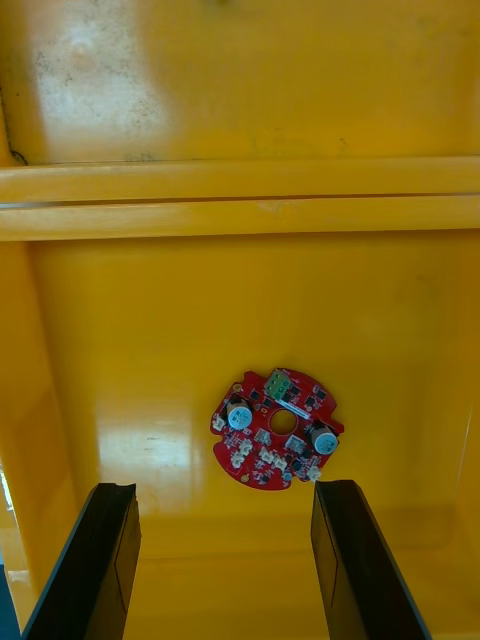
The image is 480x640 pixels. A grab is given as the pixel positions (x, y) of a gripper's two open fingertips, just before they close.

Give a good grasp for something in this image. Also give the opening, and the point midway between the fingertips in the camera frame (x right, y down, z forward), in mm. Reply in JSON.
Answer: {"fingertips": [[197, 447], [273, 358]], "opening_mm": 87, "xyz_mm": [2, 65, 272]}

